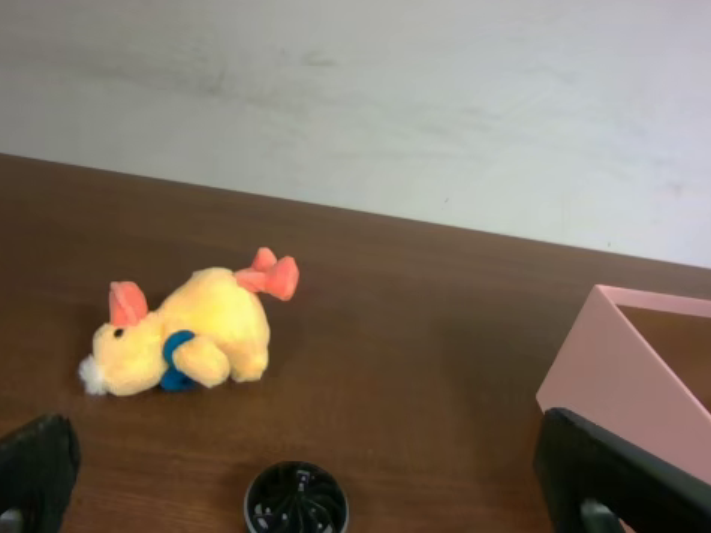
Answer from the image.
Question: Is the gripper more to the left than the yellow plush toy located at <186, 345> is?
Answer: No

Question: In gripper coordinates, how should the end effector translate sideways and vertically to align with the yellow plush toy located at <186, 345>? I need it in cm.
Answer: Aligning the claw with the yellow plush toy located at <186, 345> in the end effector's frame takes 7.7 cm to the left and 10.4 cm down.

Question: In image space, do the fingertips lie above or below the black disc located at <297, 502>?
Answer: The fingertips appear above the black disc located at <297, 502> in the 2D image.

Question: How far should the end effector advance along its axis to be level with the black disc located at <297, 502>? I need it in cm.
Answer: 9.1 cm along the approach axis.

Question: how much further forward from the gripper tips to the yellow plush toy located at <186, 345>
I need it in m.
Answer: The yellow plush toy located at <186, 345> is 0.176 m ahead.

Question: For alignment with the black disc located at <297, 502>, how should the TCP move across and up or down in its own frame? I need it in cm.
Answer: To line the gripper up with the black disc located at <297, 502> in its own frame, it should move 0.6 cm to the left and 13.7 cm down.

